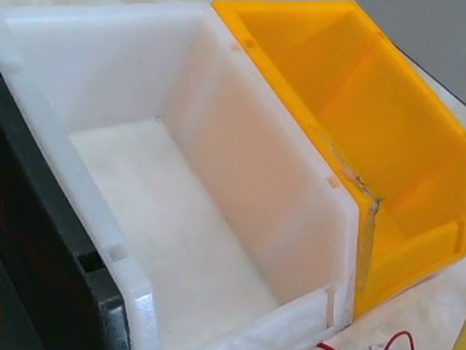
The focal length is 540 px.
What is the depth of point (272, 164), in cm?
27.9
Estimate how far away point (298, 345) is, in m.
0.257
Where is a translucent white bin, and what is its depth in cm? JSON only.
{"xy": [221, 222], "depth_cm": 31.3}
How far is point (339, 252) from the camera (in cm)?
26.0
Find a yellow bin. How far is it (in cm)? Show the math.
Pixel: (410, 167)
Edge pixels: (313, 2), (436, 270)
Apparent size = sqrt((436 - 313)^2 + (270 - 2)^2) = 295 px
Real size ≈ 18.1 cm
Depth = focal length * real size / apparent size = 540 * 18.1 / 295 = 33.1 cm
